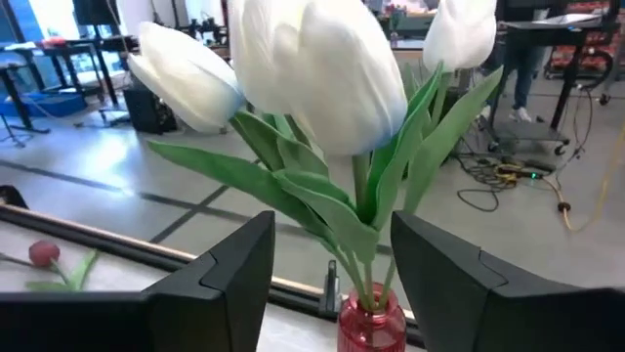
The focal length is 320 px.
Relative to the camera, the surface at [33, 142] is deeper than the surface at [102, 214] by 4.1 feet.
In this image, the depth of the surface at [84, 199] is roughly 7.6 feet.
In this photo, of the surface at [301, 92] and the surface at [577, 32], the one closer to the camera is the surface at [301, 92].
